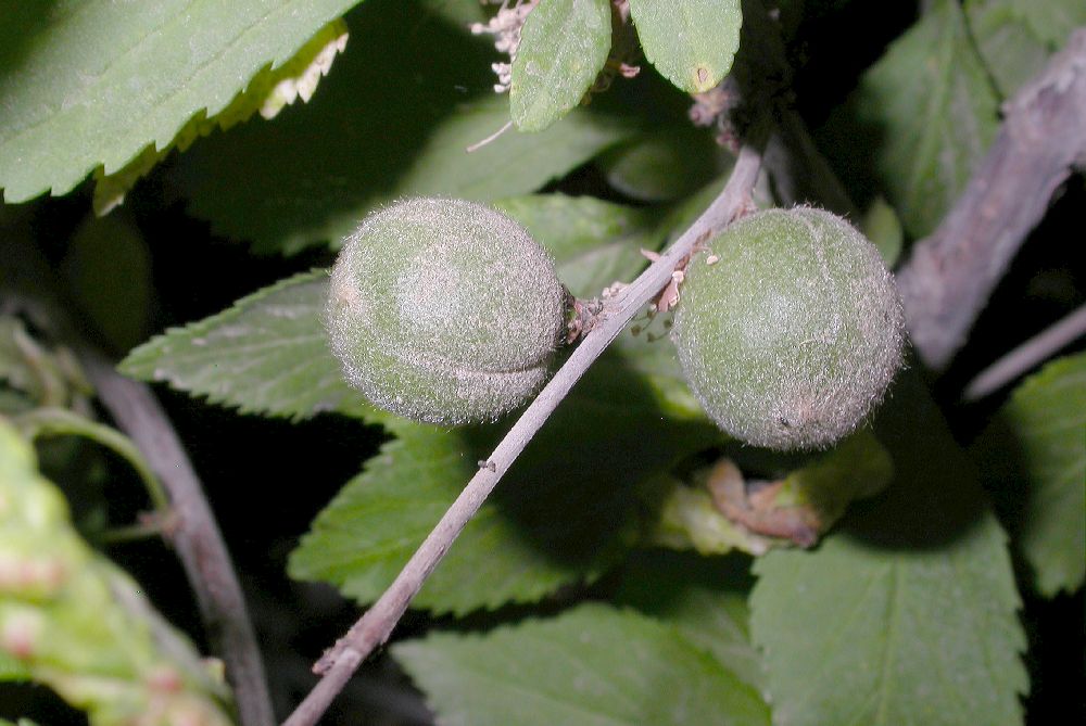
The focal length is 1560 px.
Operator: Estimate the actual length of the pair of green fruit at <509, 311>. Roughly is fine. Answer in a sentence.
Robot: In the real world, the longest dimension of the pair of green fruit at <509, 311> is about 3 cm.
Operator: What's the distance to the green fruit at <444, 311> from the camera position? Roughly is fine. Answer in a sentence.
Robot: The picture puts the green fruit at <444, 311> at a depth of 8 cm.
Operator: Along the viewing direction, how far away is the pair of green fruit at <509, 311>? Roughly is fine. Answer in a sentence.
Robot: In this image, the depth of the pair of green fruit at <509, 311> is roughly 9 cm.
